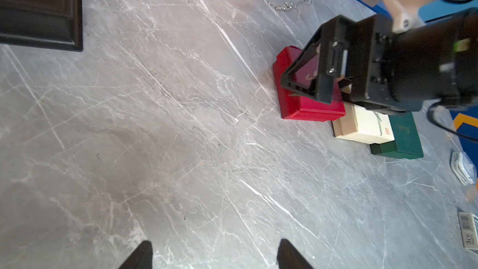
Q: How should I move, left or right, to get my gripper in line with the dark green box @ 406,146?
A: Right
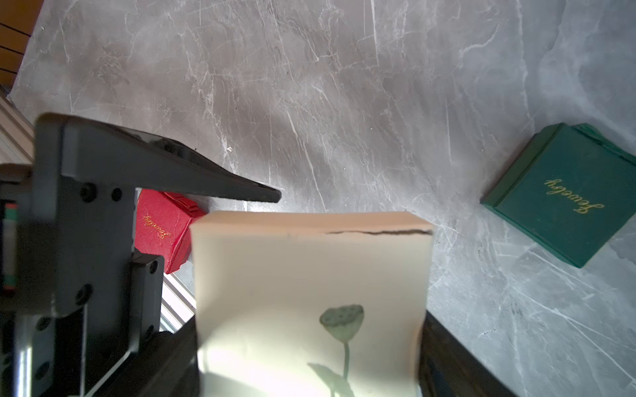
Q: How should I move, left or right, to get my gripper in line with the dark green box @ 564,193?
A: Right
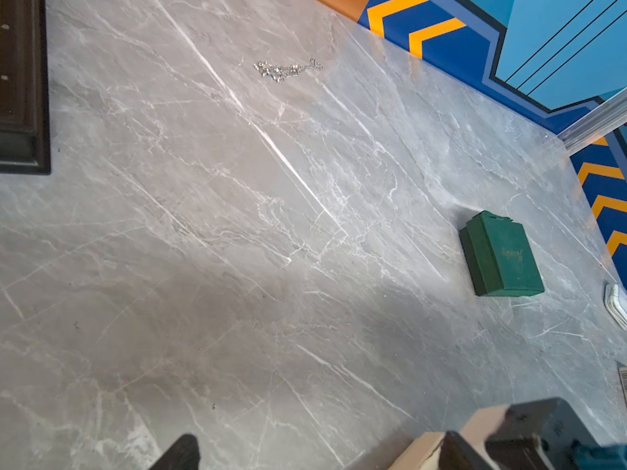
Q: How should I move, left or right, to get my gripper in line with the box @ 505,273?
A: Right
